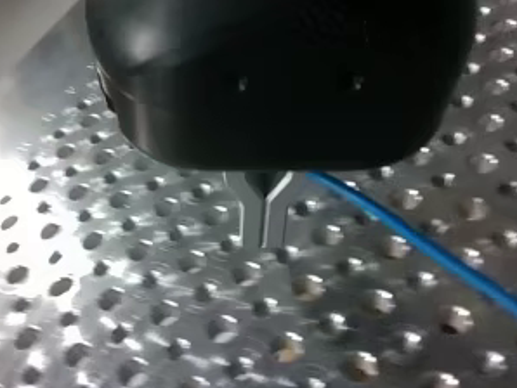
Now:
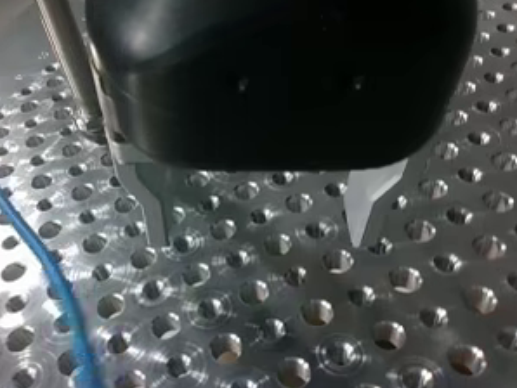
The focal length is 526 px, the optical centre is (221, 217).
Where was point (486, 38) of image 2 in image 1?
out of view
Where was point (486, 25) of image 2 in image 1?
out of view
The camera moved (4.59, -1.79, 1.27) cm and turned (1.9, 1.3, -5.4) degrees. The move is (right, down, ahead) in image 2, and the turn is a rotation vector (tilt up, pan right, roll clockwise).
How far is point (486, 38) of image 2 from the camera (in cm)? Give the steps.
Same point in image 1: out of view, so can't triangulate
Depth by eye ≈ 23.5 cm
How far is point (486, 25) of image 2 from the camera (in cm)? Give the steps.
Same point in image 1: out of view, so can't triangulate
Depth by eye ≈ 24.0 cm
